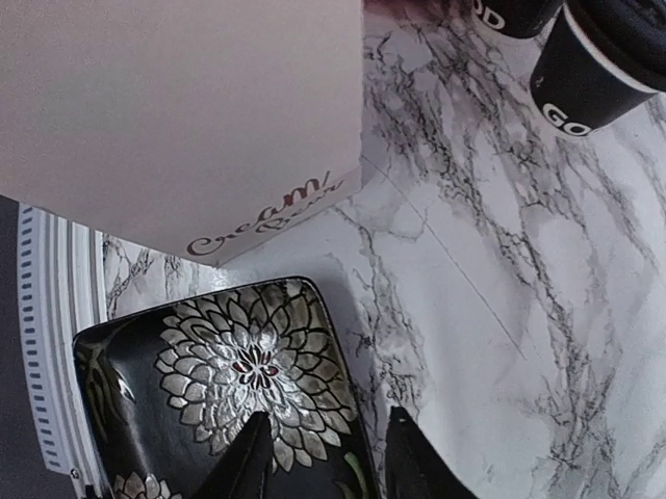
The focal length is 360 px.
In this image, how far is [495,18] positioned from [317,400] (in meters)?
0.30

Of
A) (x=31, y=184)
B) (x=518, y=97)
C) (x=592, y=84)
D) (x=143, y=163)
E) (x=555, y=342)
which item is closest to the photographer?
(x=31, y=184)

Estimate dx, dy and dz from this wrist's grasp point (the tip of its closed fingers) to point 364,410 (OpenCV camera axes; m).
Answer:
(0.024, 0.051, 0.116)

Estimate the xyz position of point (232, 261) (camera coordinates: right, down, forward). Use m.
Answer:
(-0.061, 0.009, 0.233)

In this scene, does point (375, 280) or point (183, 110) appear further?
point (375, 280)

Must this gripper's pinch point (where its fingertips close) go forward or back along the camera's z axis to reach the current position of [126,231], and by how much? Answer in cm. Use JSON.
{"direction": "forward", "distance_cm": 3.5}

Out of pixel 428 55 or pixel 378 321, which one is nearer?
pixel 378 321

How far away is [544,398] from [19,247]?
0.47m

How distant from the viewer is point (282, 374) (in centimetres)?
20.7

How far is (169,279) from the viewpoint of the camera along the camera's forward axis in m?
0.24

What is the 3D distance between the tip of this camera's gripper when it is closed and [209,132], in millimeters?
94

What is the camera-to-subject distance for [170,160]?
0.10 meters

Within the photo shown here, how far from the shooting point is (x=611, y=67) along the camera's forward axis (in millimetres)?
125

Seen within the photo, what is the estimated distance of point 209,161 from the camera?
11.5cm

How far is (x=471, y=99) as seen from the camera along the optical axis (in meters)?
0.23

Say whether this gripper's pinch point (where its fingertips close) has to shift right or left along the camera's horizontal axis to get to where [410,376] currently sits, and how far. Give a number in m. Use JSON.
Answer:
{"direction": "right", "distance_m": 0.052}

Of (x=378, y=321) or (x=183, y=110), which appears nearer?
(x=183, y=110)

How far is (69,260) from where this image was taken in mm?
253

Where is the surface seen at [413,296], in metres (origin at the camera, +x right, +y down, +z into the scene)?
(0.055, 0.031, 0.217)

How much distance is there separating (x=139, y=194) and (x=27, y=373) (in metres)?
0.29

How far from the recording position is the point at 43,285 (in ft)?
0.83

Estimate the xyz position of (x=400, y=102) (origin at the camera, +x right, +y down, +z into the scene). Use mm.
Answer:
(54, -103, 237)

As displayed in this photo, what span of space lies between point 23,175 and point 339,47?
93mm

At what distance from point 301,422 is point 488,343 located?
127mm

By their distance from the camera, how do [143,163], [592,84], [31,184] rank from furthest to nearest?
[592,84] → [143,163] → [31,184]

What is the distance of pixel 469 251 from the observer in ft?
0.71
